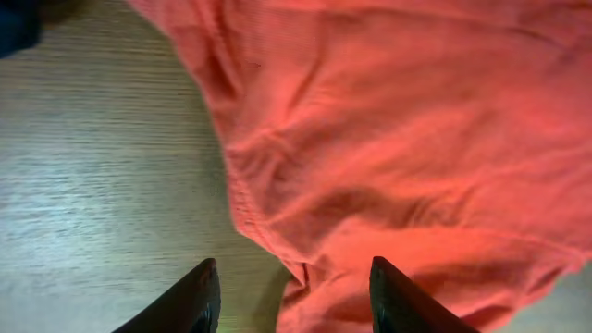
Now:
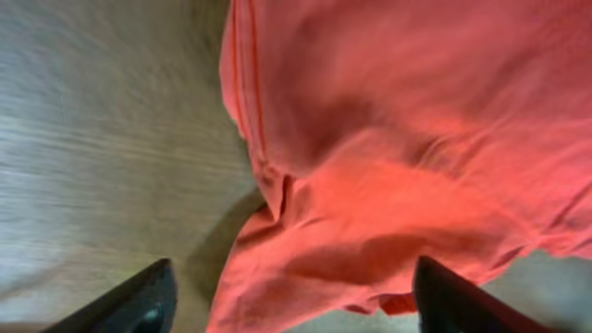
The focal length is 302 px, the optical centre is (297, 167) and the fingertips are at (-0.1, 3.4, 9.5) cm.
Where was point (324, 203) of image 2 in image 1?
[341, 264]
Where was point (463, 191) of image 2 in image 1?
[469, 231]
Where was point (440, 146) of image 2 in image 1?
[429, 204]
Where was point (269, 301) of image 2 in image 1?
out of view
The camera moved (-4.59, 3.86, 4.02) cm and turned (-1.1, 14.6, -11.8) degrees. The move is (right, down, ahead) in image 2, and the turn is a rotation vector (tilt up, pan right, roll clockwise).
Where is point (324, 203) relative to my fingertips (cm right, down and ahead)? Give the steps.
In image 1: (341, 264)
Lens distortion: small
With the camera's turn undone = (341, 264) rotated by (1.1, -14.6, 11.8) degrees = (244, 257)
Parallax in x = 244 - 324 = -80 px
Pixels from centre = 244 - 297 = -53 px
Depth = (focal length * move right - pixels from centre * move ahead) / parallax = (302 * (-4.59) - (-53) * 4.02) / (-80) = (-1386.18 - (-213.06)) / (-80) = -1173.12 / (-80) = 14.7 cm
Right of the camera = (x - centre x) * depth / focal length = (324 - 297) * 14.7 / 302 = 1.3 cm
Down from the camera = (y - centre y) * depth / focal length = (203 - 167) * 14.7 / 302 = 1.8 cm
Offset = (right, down, depth) - fingertips = (1.3, 1.8, 14.7) - (-0.1, 3.4, 9.5) = (1.4, -1.6, 5.2) cm
Would the fingertips close on that exact spot? no
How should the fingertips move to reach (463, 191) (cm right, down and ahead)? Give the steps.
In image 1: (469, 231)
Lens distortion: small
With the camera's turn undone = (469, 231) rotated by (1.1, -14.6, 11.8) degrees = (364, 242)
Parallax in x = 364 - 463 = -99 px
Pixels from centre = 364 - 297 = 67 px
Depth = (focal length * move right - pixels from centre * move ahead) / parallax = (302 * (-4.59) - 67 * 4.02) / (-99) = (-1386.18 - 269.34) / (-99) = -1655.52 / (-99) = 16.7 cm
Right of the camera ~ 9.3 cm
Down from the camera ~ 1.3 cm
Offset = (right, down, depth) - fingertips = (9.3, 1.3, 16.7) - (-0.1, 3.4, 9.5) = (9.4, -2.1, 7.2) cm
Would the fingertips close on that exact spot? no
